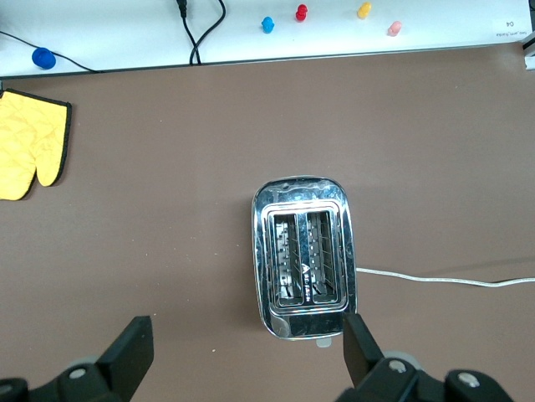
How far is the toaster @ (305, 255) in front of your fingers, counting only the gripper's forward direction in centimeters? Round it. It's 32 cm.
how much to nudge the hand left or right for the toaster @ (305, 255)
[centimeters] Round it. Should be 7 cm to the right.
